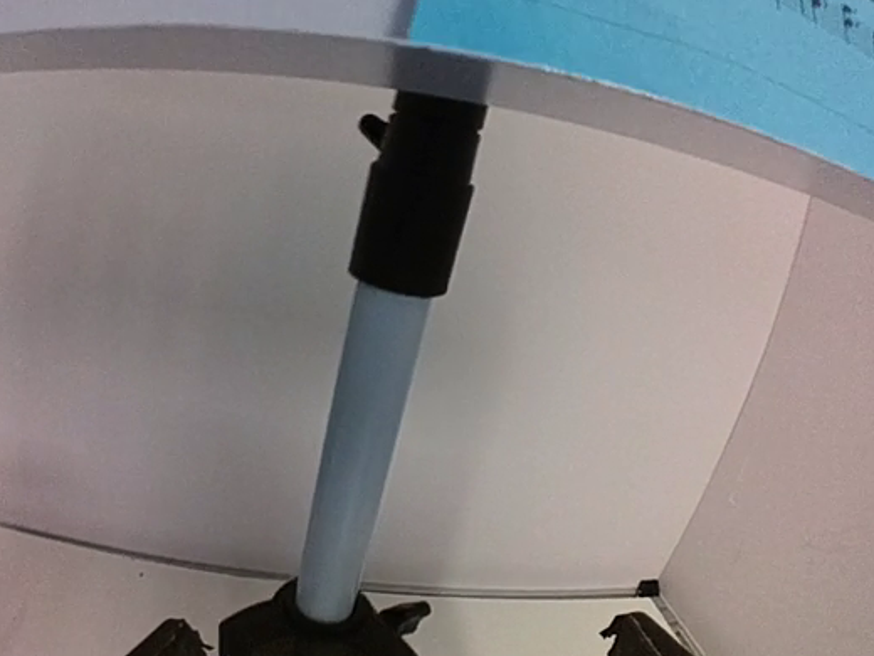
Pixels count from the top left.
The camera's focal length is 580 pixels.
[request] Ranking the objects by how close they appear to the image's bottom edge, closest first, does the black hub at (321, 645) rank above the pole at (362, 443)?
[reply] Yes.
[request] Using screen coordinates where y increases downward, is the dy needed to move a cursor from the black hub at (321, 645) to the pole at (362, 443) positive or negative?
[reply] Negative.
